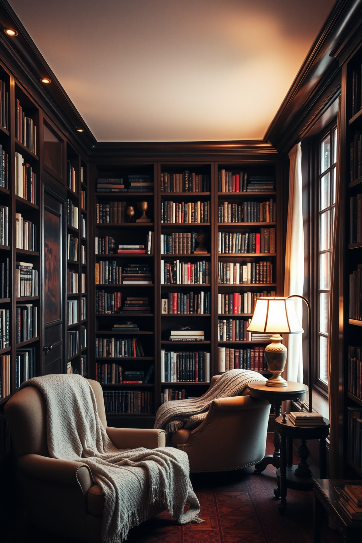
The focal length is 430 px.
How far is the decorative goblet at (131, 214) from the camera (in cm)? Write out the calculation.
Opposite edges: (130, 205), (130, 222)
True size ~ 17.8 cm
Apparent size = 222 - 205 = 17 px
Depth = focal length * true size / apparent size = 430 * 17.8 / 17 = 450.2 cm
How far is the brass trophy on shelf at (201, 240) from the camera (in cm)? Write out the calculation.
Opposite edges: (201, 229), (199, 254)
True size ~ 26.5 cm
Apparent size = sqrt((201 - 199)**2 + (254 - 229)**2) = 25 px
Depth = focal length * true size / apparent size = 430 * 26.5 / 25 = 455.8 cm
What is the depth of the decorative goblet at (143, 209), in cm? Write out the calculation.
Opposite edges: (143, 201), (143, 222)
True size ~ 22.7 cm
Apparent size = 222 - 201 = 21 px
Depth = focal length * true size / apparent size = 430 * 22.7 / 21 = 464.8 cm
